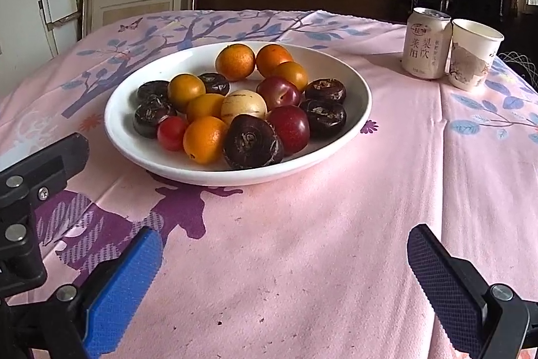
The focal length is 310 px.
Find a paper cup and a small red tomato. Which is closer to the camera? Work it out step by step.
Paper cup: pixel (474, 54), depth ≈ 32.3 cm
Small red tomato: pixel (170, 133), depth ≈ 23.5 cm
Comparison: 23.5 < 32.3
Closer to the camera: small red tomato
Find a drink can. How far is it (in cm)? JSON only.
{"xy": [427, 43], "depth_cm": 35.5}
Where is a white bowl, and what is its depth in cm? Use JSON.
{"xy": [354, 87], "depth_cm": 30.5}
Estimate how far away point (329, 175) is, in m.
0.243
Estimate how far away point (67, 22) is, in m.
1.170
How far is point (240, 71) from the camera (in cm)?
33.7
